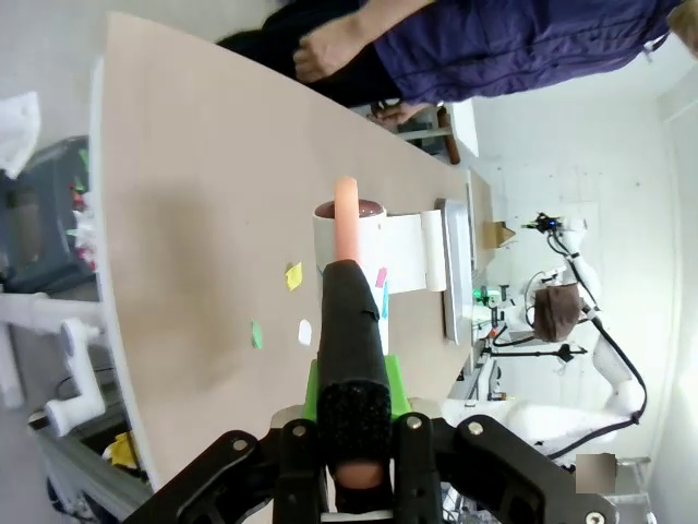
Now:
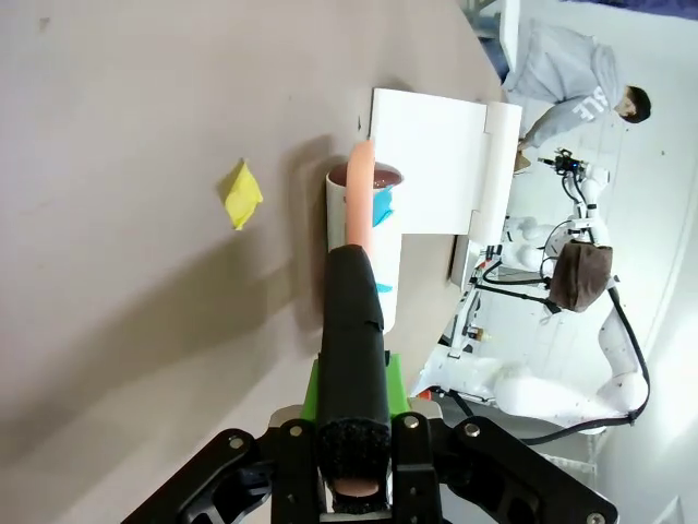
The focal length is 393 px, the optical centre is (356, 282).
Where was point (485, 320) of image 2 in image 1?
[509, 386]
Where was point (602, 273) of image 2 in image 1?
[573, 305]
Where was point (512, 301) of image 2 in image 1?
[529, 362]
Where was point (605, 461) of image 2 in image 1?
[656, 487]
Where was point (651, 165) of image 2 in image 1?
[630, 200]
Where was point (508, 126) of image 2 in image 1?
[435, 221]
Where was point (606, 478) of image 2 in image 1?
[659, 504]
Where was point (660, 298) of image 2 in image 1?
[669, 321]
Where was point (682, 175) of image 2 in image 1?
[660, 199]
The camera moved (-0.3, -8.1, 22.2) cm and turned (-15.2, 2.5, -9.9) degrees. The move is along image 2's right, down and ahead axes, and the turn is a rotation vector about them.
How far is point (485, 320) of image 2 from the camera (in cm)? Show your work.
Match in image 1: (509, 386)
Lens distortion: too large to triangulate
Depth ≈ 385.4 cm
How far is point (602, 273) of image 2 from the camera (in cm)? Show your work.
Match in image 1: (573, 305)
Lens distortion: too large to triangulate
Depth ≈ 77.0 cm
